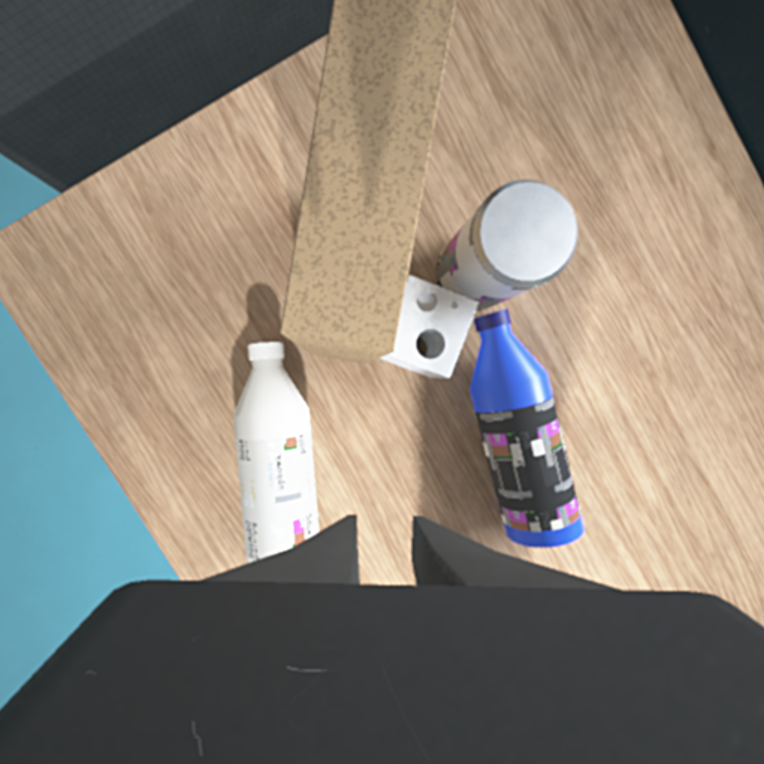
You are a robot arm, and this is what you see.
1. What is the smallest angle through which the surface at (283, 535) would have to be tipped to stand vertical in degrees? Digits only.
79
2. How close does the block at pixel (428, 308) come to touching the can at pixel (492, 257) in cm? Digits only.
0.6
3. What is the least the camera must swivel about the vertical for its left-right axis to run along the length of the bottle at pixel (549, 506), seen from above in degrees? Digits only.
75
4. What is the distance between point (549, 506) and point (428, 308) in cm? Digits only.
19.2
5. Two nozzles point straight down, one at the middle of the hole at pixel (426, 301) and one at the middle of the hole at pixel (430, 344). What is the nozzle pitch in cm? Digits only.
3.4
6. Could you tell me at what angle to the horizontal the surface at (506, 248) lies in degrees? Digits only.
0
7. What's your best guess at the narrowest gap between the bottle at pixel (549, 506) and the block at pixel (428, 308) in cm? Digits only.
1.0
